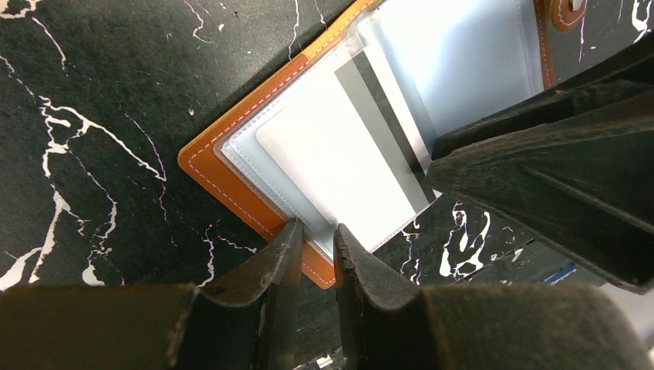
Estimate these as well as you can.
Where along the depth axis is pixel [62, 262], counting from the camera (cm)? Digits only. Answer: 11.7
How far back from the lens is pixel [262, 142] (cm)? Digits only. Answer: 12.2
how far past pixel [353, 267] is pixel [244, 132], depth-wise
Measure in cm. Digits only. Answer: 2.7
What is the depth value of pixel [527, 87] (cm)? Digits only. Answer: 15.6
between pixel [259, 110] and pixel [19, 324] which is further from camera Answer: pixel [259, 110]
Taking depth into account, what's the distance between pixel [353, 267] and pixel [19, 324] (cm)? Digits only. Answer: 7.2
